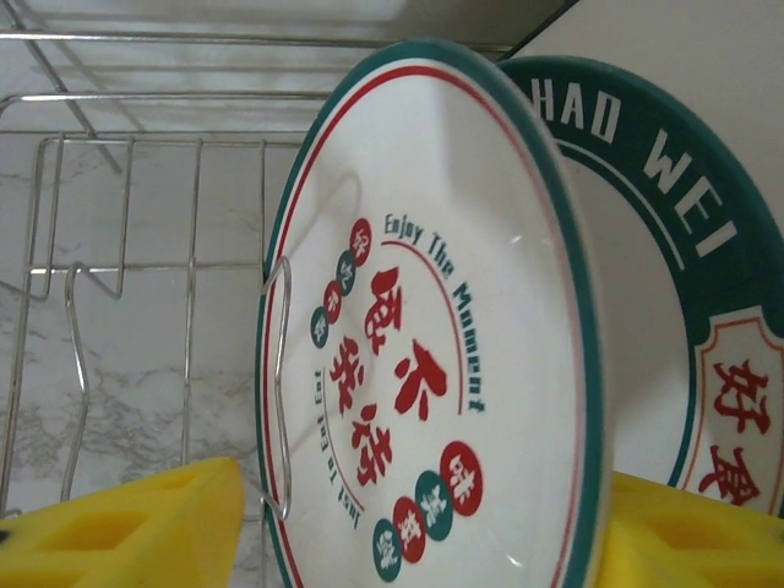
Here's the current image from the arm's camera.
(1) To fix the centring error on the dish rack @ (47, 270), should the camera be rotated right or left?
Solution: Left.
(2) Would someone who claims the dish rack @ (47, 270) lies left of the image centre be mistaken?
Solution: No.
